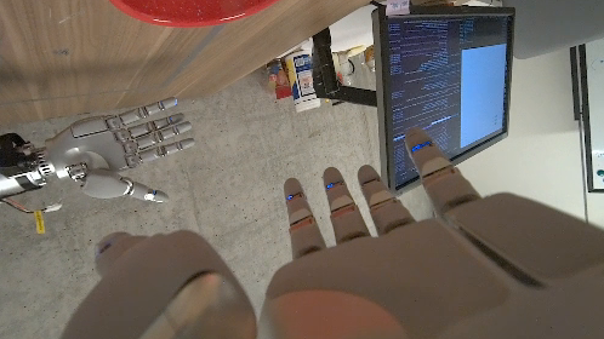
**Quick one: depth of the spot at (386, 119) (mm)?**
579

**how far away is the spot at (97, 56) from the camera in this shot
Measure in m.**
0.408

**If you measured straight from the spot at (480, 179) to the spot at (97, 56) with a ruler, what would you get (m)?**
2.337

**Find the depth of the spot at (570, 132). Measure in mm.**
1683

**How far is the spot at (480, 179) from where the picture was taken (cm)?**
206.5

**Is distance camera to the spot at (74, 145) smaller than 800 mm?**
yep

